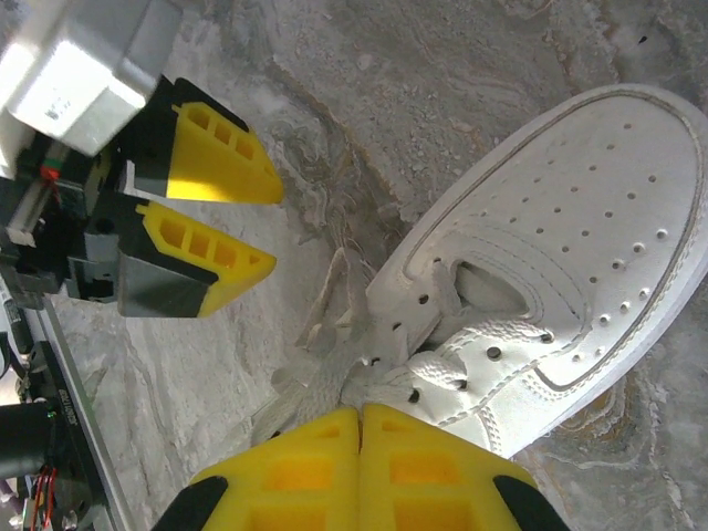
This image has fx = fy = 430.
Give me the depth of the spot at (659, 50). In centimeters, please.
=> 17.2
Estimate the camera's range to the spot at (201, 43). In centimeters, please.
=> 36.7
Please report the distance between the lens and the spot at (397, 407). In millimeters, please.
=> 124
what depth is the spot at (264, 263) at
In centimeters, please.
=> 19.2
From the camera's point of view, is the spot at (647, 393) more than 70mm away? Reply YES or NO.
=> YES
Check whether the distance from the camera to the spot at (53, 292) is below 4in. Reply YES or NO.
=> NO
